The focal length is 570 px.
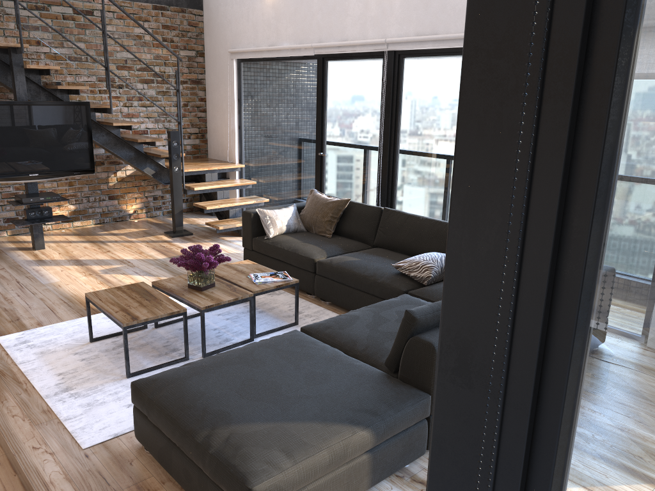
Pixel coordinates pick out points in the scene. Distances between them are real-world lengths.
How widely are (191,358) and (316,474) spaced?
66.6 inches

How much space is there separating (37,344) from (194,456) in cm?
211

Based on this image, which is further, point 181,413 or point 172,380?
point 172,380

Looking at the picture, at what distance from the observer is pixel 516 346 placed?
0.65 metres

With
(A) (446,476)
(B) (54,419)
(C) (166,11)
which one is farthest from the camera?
(C) (166,11)

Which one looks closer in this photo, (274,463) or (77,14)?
(274,463)

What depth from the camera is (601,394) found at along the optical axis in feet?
2.04

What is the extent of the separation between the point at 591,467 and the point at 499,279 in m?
0.24

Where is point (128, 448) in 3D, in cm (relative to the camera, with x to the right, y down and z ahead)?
(-95, 93, 271)

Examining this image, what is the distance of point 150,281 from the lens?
16.6 feet

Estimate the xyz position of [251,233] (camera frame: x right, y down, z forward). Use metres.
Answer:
(-0.70, -0.20, 5.26)

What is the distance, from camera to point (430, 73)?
16.6 ft

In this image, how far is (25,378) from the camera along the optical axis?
131 inches

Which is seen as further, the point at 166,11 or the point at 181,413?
the point at 166,11

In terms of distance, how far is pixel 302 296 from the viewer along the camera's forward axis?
479 centimetres

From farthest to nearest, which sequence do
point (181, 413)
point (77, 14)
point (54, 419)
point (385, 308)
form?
1. point (77, 14)
2. point (385, 308)
3. point (54, 419)
4. point (181, 413)

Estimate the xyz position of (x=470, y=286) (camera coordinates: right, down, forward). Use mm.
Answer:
(171, 38, 680)

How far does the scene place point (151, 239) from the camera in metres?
6.48

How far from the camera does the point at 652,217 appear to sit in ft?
1.82

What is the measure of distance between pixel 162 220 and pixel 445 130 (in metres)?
4.07

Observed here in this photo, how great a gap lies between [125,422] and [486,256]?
2.71 m

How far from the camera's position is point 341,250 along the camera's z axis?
4893mm

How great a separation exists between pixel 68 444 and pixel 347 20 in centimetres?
453
